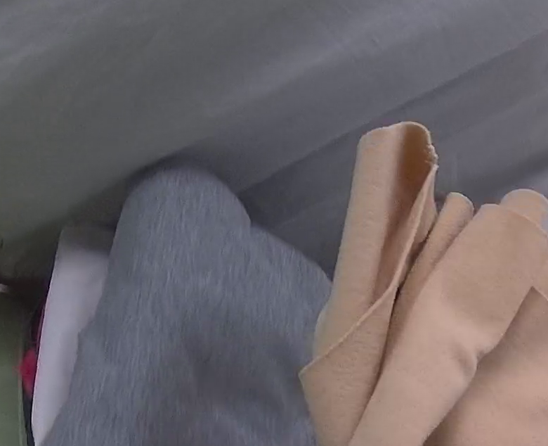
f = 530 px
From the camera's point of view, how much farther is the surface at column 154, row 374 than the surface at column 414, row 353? 0.089 m
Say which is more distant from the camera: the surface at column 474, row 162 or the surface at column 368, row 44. the surface at column 474, row 162
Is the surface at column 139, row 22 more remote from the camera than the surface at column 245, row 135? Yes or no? no
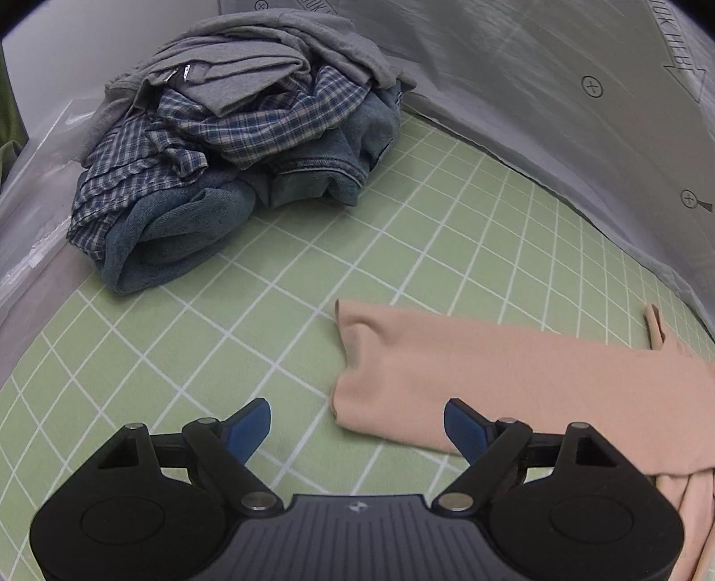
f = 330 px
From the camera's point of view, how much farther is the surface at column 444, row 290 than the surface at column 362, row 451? 0.065 m
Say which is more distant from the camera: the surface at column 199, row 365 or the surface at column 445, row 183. the surface at column 445, row 183
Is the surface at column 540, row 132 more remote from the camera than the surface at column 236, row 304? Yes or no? yes
